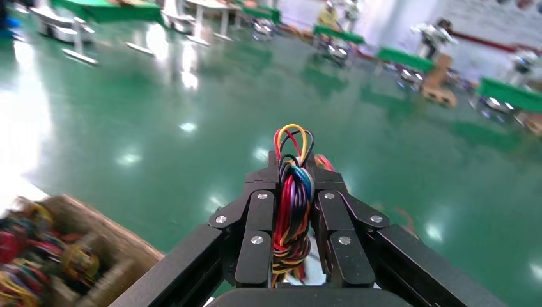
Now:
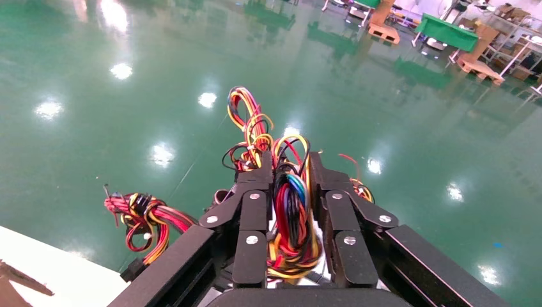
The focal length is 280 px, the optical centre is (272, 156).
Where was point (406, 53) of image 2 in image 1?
[465, 115]
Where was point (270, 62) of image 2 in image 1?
[325, 123]
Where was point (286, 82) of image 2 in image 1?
[340, 141]
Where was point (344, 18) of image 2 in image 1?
[397, 82]
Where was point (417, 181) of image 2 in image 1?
[483, 249]
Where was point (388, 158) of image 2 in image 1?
[449, 223]
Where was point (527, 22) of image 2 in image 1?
out of view
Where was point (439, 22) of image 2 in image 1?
[501, 84]
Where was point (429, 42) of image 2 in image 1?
[492, 104]
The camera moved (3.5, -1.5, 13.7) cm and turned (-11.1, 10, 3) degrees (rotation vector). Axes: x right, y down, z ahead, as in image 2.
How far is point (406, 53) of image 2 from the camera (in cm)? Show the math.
In image 1: (465, 115)
Lens distortion: small
With the camera's turn undone = (465, 115) rotated by (11.1, -10, -3) degrees = (404, 56)
Shift in y = 56 − 53 = 3 px, too small to triangulate
Estimated depth ≈ 446.9 cm
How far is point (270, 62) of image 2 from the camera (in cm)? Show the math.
In image 1: (325, 123)
Lens distortion: small
With the camera's turn undone = (325, 123) rotated by (11.1, -10, -3) degrees = (273, 65)
Shift in x = 273 − 270 = 3 px, too small to triangulate
Estimated depth ≈ 284.9 cm
